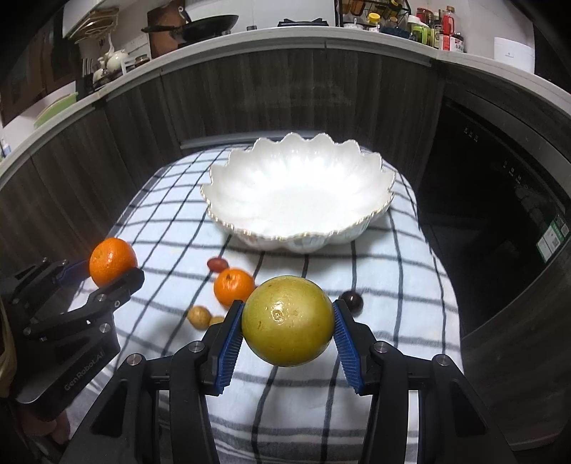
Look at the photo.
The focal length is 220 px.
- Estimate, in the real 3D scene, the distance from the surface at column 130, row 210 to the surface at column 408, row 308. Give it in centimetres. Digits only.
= 51.9
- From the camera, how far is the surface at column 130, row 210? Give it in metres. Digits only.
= 0.376
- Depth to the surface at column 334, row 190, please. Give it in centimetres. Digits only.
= 36.8
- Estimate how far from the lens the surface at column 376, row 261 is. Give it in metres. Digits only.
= 0.265
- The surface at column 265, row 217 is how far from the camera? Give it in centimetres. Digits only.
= 33.1
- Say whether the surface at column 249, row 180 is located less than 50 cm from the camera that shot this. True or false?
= true
